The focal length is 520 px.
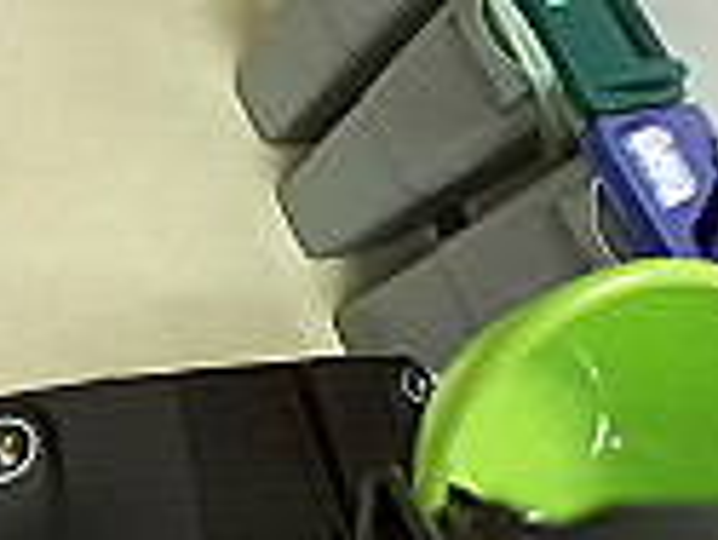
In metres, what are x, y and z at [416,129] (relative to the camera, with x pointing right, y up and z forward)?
(0.096, 0.239, 0.895)

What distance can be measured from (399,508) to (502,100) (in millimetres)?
745

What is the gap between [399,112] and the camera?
2.999ft

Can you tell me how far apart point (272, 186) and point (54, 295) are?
524 millimetres

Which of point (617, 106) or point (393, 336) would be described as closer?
point (617, 106)

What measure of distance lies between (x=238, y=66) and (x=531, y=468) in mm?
1275

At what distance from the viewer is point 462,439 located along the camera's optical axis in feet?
0.509

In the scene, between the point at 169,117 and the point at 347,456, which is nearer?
the point at 347,456

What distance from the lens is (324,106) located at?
3.771 ft

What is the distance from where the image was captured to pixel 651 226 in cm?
68.4

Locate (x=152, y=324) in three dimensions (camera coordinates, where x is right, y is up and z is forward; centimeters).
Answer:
(-36.4, -9.6, 89.4)

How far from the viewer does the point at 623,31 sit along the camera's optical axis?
3.001 feet

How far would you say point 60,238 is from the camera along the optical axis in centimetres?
85.0

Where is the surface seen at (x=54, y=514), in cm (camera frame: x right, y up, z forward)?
(-28.1, -22.6, 46.2)

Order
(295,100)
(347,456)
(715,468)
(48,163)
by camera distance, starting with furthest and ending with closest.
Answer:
(295,100)
(48,163)
(347,456)
(715,468)

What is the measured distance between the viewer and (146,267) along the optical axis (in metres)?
0.925

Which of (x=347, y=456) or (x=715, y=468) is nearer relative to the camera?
(x=715, y=468)

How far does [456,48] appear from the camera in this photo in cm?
82.0

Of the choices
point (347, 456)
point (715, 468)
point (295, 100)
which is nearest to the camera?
point (715, 468)

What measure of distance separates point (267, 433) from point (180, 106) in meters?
0.772

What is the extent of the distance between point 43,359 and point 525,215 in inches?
30.29

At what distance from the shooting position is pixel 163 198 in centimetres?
99.5

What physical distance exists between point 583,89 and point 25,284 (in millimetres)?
877
